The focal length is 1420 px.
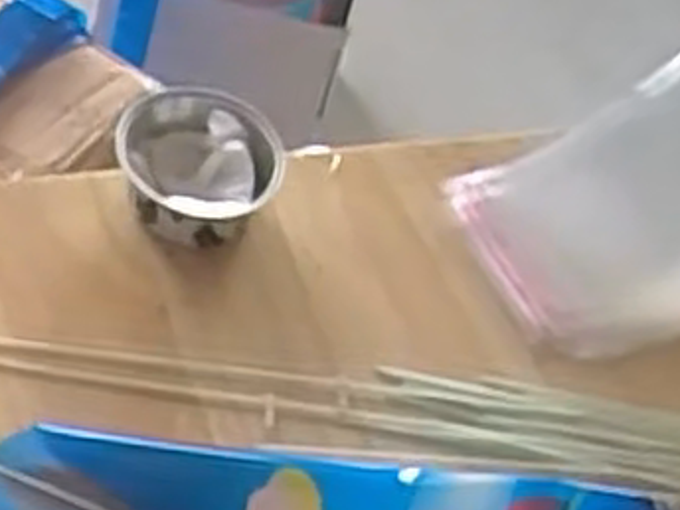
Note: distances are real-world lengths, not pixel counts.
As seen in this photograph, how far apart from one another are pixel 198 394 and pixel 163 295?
0.189ft

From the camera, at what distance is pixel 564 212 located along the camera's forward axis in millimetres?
762

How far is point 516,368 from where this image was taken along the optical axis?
704 millimetres

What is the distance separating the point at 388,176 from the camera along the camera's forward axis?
0.763m

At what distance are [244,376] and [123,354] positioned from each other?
57 millimetres

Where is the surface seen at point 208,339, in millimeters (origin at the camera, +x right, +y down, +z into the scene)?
(-62, 40, 675)

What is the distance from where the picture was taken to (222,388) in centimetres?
66.0

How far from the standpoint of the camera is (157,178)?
70.2 cm

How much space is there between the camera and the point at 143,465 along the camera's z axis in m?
0.608

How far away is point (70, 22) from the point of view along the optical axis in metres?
1.060

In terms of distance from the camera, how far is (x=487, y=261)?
0.739 meters

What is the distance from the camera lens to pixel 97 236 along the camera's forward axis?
70.1 cm

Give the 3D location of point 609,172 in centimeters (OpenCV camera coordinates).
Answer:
(13.6, -4.2, 77.0)

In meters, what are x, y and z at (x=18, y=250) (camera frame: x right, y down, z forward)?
(-0.158, -0.003, 0.689)
